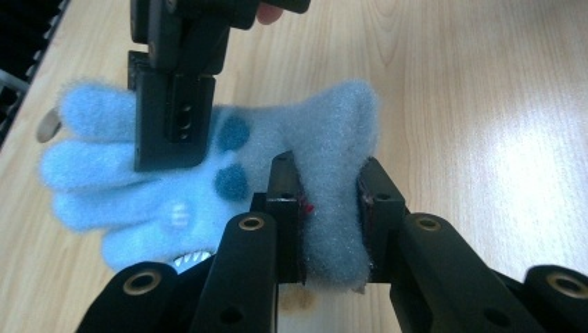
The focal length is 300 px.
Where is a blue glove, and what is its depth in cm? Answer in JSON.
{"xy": [162, 211], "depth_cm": 12.1}
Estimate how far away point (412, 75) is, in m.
0.207
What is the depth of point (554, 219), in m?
0.151
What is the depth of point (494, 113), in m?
0.179
